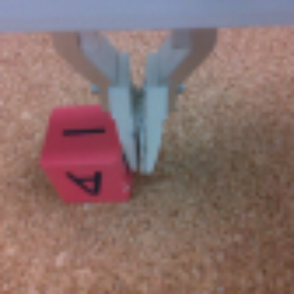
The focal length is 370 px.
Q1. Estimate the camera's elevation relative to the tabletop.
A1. The camera is at 16 centimetres.

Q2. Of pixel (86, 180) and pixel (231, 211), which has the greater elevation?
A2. It's pixel (86, 180).

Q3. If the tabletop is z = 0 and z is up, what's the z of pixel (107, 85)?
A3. Its height is 3 centimetres.

